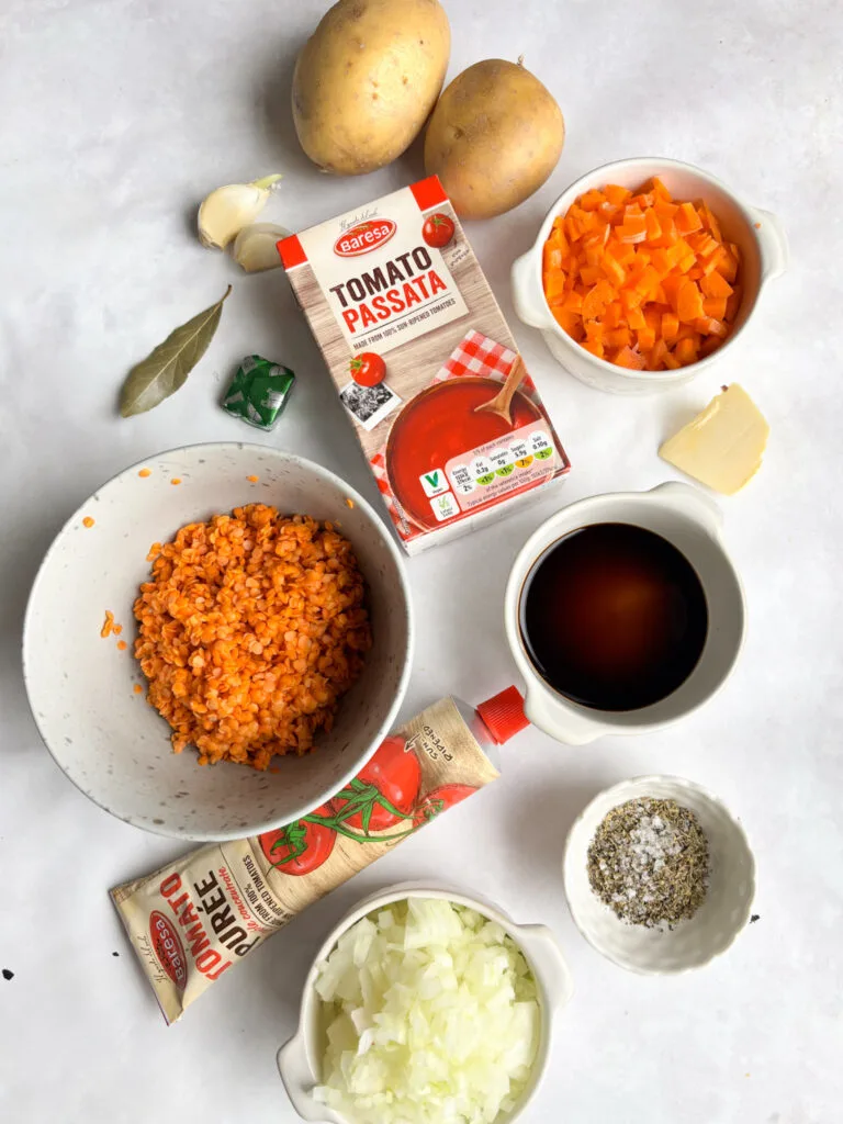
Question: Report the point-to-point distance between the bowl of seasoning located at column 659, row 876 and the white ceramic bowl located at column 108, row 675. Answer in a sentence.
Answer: A straight line from the bowl of seasoning located at column 659, row 876 to the white ceramic bowl located at column 108, row 675 would be 0.236 meters long.

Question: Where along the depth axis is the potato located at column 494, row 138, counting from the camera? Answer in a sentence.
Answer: From the look of it, the potato located at column 494, row 138 is 0.488 meters from the camera.

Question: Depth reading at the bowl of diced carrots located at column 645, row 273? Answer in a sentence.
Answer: From the viewpoint of this photo, the bowl of diced carrots located at column 645, row 273 is 0.496 meters away.

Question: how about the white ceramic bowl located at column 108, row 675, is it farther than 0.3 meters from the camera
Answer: Yes

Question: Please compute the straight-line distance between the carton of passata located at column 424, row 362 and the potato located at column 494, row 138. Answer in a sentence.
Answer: Measured point to point, the carton of passata located at column 424, row 362 and the potato located at column 494, row 138 are 0.092 meters apart.

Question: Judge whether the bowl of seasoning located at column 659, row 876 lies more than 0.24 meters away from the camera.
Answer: Yes

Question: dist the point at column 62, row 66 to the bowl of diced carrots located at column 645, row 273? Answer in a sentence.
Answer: Measured point to point, the point at column 62, row 66 and the bowl of diced carrots located at column 645, row 273 are 0.270 meters apart.

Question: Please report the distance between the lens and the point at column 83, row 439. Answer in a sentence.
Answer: Relative to the camera, the point at column 83, row 439 sits at a depth of 0.529 meters.

